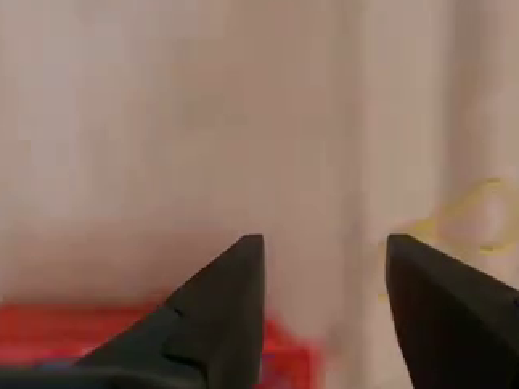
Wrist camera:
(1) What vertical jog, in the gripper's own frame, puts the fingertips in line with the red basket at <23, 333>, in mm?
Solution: Down by 69 mm.
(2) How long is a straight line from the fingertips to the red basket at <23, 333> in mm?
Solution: Roughly 147 mm.
